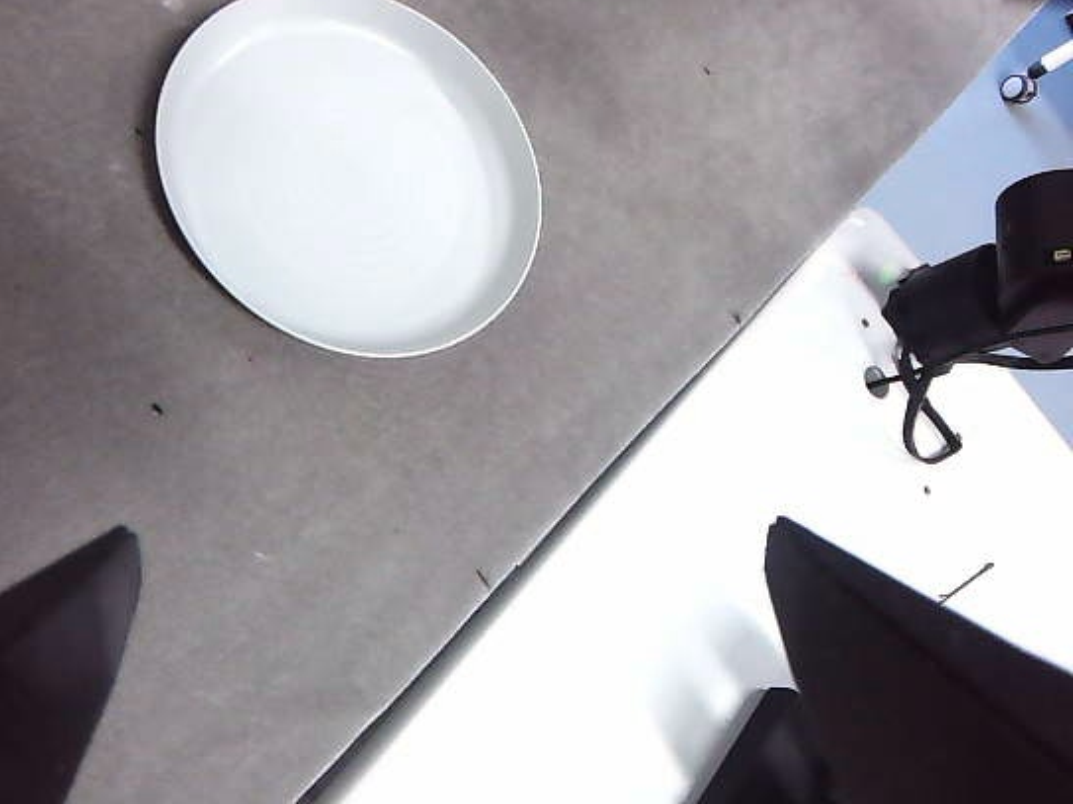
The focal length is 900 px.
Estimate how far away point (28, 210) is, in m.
0.363
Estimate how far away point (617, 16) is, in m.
0.544
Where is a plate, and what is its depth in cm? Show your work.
Location: (346, 153)
Edge pixels: (167, 79), (531, 261)
Apparent size = sqrt((531 - 167)^2 + (261 - 79)^2) = 407 px
Real size ≈ 18.8 cm
Depth = focal length * real size / apparent size = 900 * 18.8 / 407 = 41.6 cm
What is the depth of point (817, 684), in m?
0.107
